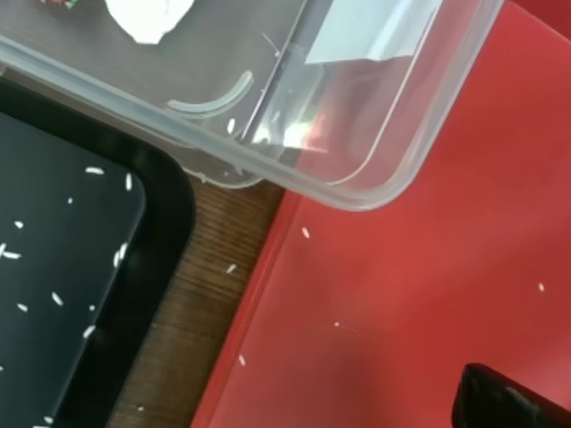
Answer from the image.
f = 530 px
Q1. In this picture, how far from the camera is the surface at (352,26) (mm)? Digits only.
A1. 193

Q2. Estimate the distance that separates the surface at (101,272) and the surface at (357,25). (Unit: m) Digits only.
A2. 0.140

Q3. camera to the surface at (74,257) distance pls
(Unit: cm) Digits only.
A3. 21.0

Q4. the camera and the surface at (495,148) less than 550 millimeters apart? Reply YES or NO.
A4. YES.

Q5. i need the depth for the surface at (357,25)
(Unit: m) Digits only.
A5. 0.190

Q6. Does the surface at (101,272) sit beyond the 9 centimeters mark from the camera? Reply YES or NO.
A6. YES.

